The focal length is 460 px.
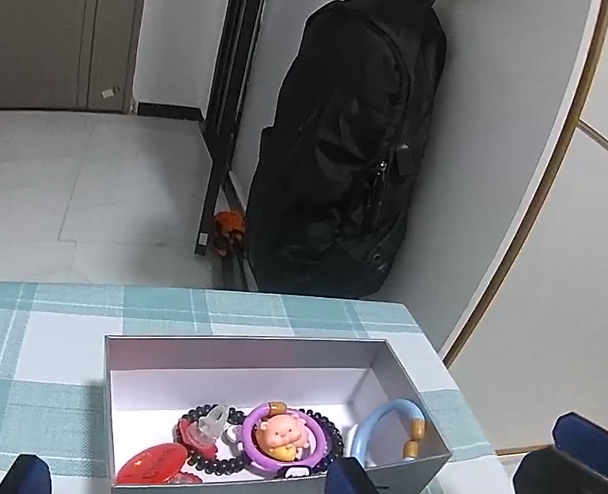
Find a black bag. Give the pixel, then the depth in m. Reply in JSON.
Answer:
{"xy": [344, 138], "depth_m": 0.524}

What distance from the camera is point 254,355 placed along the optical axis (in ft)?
0.88

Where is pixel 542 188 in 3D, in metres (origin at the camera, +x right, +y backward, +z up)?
(0.256, -0.444, 0.074)

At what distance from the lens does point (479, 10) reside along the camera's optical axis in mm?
492

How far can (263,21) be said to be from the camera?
132.3cm

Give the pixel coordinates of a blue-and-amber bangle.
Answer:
[393, 434]

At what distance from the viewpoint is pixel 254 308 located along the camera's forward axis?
0.40m

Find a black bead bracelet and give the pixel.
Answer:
(224, 465)

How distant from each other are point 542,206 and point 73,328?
0.47 m

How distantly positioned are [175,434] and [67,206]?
1259 mm

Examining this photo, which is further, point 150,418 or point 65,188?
point 65,188

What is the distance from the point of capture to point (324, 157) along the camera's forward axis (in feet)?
1.79

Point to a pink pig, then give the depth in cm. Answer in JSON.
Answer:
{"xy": [281, 438], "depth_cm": 24.7}

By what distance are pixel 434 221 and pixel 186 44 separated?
6.909 ft

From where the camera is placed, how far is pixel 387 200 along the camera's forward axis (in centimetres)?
56.1

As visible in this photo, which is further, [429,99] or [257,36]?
[257,36]

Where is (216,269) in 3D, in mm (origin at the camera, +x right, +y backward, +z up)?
(-236, -1226, -61)

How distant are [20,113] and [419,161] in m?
2.26

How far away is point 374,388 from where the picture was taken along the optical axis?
0.30 metres

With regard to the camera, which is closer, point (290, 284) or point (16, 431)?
point (16, 431)

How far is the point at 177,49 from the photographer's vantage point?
88.33 inches
